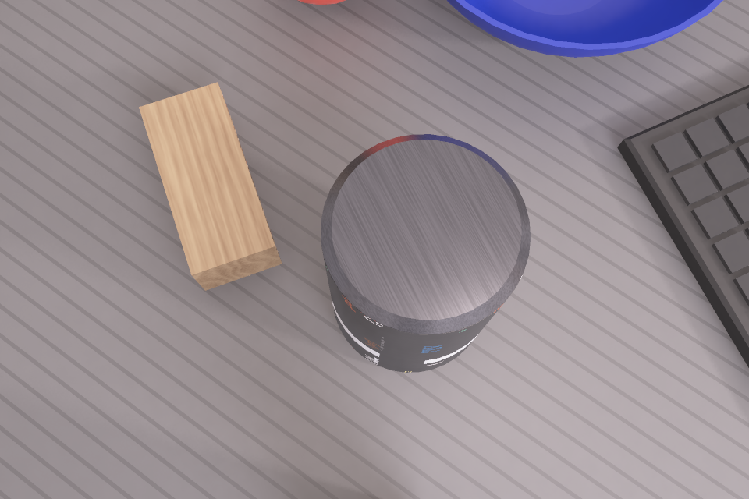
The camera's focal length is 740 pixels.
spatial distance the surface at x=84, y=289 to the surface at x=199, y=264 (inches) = 2.7
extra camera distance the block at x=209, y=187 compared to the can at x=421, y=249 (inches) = 3.6
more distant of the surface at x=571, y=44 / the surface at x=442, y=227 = surface at x=571, y=44
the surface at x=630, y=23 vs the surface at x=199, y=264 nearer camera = surface at x=199, y=264
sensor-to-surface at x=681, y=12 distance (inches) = 14.7
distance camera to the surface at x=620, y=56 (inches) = 15.9
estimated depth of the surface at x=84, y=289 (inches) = 14.3
